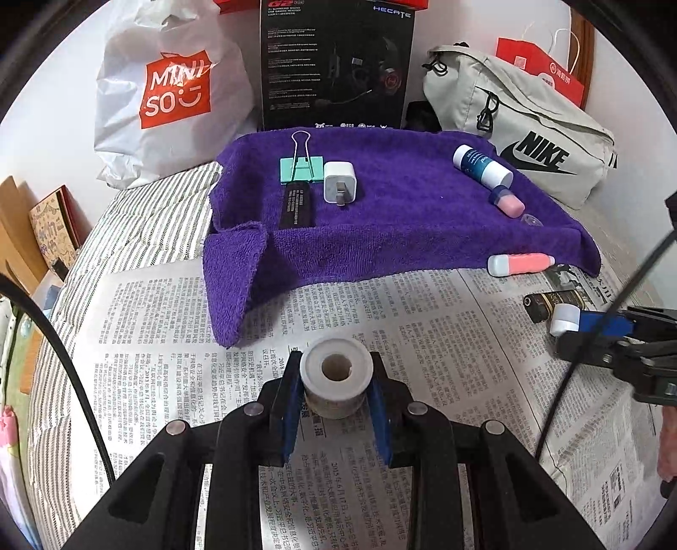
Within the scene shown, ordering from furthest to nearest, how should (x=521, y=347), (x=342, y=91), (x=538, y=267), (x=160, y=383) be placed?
(x=342, y=91), (x=538, y=267), (x=521, y=347), (x=160, y=383)

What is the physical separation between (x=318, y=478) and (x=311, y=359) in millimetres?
54

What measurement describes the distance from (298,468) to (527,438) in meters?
0.120

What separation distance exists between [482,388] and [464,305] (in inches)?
2.22

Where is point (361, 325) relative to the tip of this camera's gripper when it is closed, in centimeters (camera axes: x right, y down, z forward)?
(1.5, -1.8, 1.2)

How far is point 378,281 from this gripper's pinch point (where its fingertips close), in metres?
0.060

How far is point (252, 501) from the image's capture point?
4.5 centimetres

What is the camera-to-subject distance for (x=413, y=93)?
36.3cm

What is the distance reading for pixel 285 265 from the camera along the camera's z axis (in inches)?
5.46

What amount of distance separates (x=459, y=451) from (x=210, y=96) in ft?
1.137

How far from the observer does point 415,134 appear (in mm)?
274

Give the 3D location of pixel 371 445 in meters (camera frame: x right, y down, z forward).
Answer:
(0.016, 0.067, 0.101)

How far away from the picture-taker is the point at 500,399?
112 millimetres

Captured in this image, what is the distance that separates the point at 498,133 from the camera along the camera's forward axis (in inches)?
10.45

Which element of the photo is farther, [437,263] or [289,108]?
[289,108]

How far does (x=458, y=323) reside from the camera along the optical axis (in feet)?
0.474

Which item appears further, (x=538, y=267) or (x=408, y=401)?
(x=538, y=267)

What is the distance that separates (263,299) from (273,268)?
21mm

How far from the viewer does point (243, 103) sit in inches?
10.10

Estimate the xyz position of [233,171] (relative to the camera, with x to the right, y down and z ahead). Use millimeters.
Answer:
(-84, -103, 189)

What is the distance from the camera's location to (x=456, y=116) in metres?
0.291

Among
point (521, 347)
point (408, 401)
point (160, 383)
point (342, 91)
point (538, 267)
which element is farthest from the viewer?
point (342, 91)

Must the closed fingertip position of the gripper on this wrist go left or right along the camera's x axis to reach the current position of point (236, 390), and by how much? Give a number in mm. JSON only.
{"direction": "left", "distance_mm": 48}

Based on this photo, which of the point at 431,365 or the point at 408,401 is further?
the point at 431,365

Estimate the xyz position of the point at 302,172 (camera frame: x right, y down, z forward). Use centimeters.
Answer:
(-3.0, -11.5, 22.6)

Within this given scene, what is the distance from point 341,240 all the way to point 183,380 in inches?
4.44

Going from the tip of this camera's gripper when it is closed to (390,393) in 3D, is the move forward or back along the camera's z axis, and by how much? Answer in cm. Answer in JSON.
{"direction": "back", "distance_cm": 4.4}
